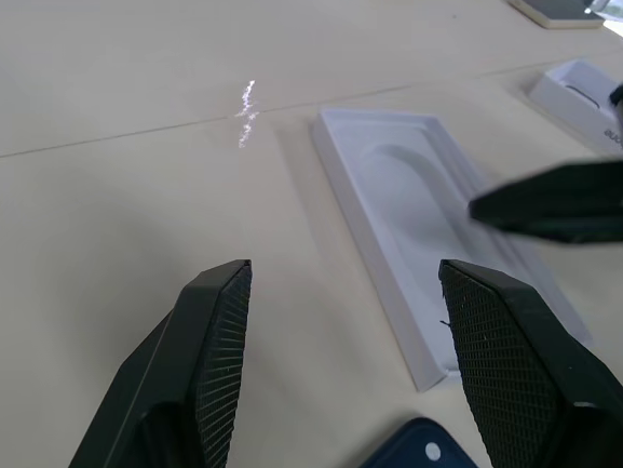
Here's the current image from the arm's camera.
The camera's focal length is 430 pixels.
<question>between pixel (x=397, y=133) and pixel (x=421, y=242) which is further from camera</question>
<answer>pixel (x=397, y=133)</answer>
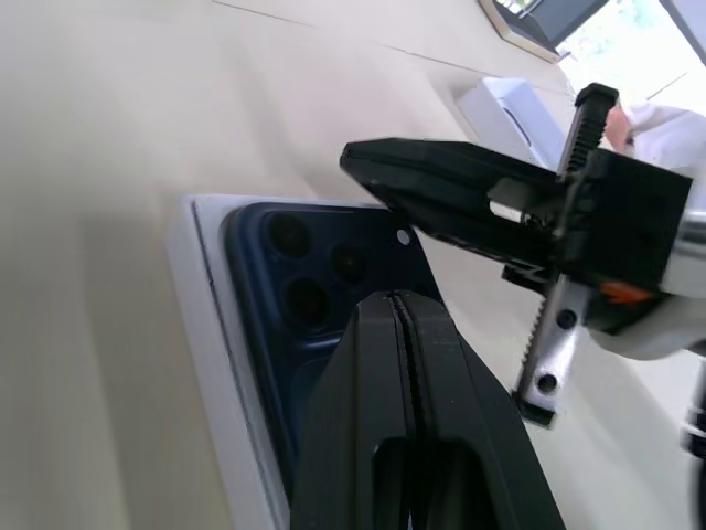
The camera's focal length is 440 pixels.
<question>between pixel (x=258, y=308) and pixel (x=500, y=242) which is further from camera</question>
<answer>pixel (x=500, y=242)</answer>
